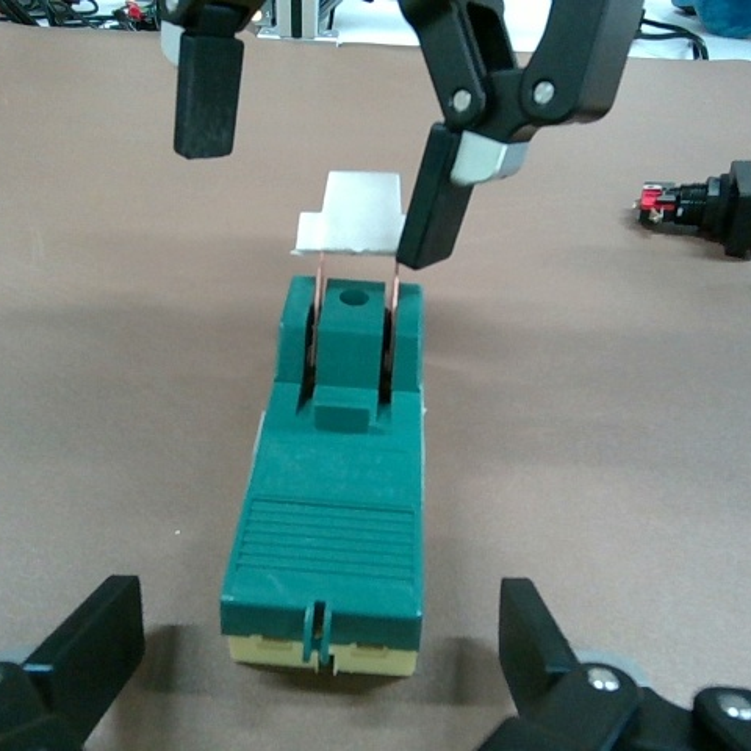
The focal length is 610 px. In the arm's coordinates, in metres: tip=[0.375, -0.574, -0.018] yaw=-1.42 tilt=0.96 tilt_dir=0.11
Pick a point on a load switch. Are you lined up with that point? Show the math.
Load switch: pixel (332, 509)
Spot straight below the gripper: (322, 611)
Offset right in the image ≈ 0.003 m
Offset up in the image ≈ 0.005 m
Image right, in the arm's axes = (cos(yaw), sin(yaw)) = (cos(-1.42), sin(-1.42)) = (0.150, -0.989)
Image up, in the arm's axes = (-sin(yaw), cos(yaw)) = (0.989, 0.150)
Move = offset right · image right + offset up · image up = 0.003 · (0.150, -0.989) + 0.005 · (0.989, 0.150) = (0.005, -0.002) m
Target = tip + move = (0.375, -0.574) + (0.005, -0.002) = (0.380, -0.576) m
Distance to move = √(0.005² + (-0.002)²) = 0.005 m
Lined up (within 0.02 m)? 0.005 < 0.02, so yes
